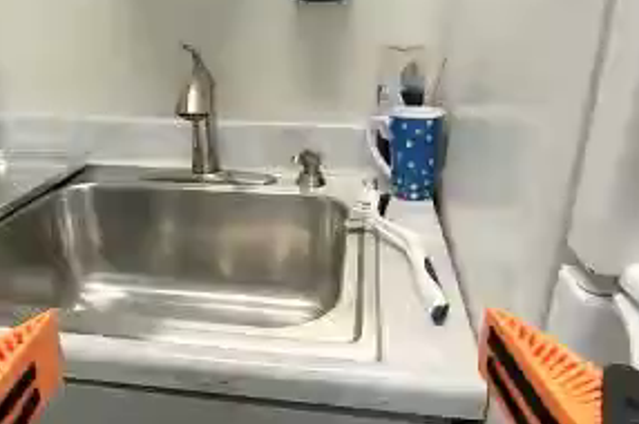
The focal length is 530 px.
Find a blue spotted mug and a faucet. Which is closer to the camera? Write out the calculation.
Blue spotted mug: at (412, 128), depth: about 81.9 cm
Faucet: at (197, 94), depth: about 95.1 cm
Compare the depths: 81.9 < 95.1
Answer: blue spotted mug
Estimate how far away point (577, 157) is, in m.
0.303
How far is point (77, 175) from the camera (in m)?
1.002
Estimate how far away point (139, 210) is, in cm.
96.0
